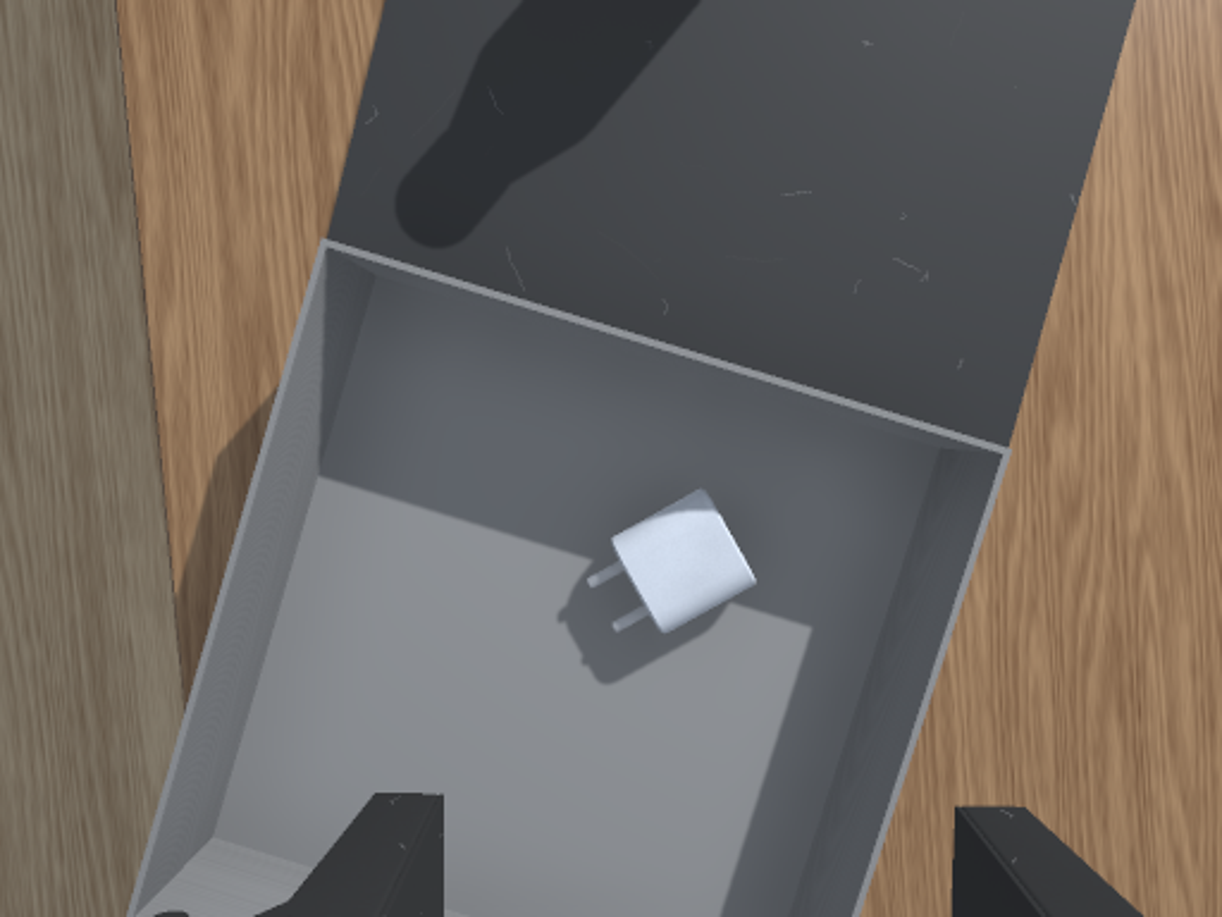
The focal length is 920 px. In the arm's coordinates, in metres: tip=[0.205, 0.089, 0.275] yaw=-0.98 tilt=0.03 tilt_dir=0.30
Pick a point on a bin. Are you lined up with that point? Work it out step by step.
Bin: pixel (500, 641)
Going straight down, the gripper lands at: (654, 601)
Gap right in the image ~ -0.059 m
Gap up in the image ~ -0.022 m
Image right, in the arm's axes = (cos(yaw), sin(yaw)) = (cos(-0.98), sin(-0.98)) = (0.557, -0.830)
Image up, in the arm's axes = (-sin(yaw), cos(yaw)) = (0.830, 0.557)
Move = gap right * image right + gap up * image up = -0.059 * (0.557, -0.830) + (-0.022) * (0.830, 0.557) = (-0.051, 0.037) m
Goal = tip + move = (0.205, 0.089) + (-0.051, 0.037) = (0.154, 0.126) m
Length of the move = sqrt((-0.051)**2 + 0.037**2) = 0.063 m
Lined up (within 0.02 m)? 0.063 >= 0.02, so no
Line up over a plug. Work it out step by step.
Plug: pixel (679, 564)
Going straight down, the gripper lands at: (654, 601)
Gap right in the image ~ 0.009 m
Gap up in the image ~ 0.013 m
Image right, in the arm's axes = (cos(yaw), sin(yaw)) = (cos(-0.98), sin(-0.98)) = (0.557, -0.830)
Image up, in the arm's axes = (-sin(yaw), cos(yaw)) = (0.830, 0.557)
Move = gap right * image right + gap up * image up = 0.009 * (0.557, -0.830) + 0.013 * (0.830, 0.557) = (0.016, 0.000) m
Goal = tip + move = (0.205, 0.089) + (0.016, 0.000) = (0.221, 0.089) m
Length of the move = sqrt(0.016**2 + 0.000**2) = 0.016 m
Lined up before the move (within 0.02 m)? 0.016 < 0.02, so yes
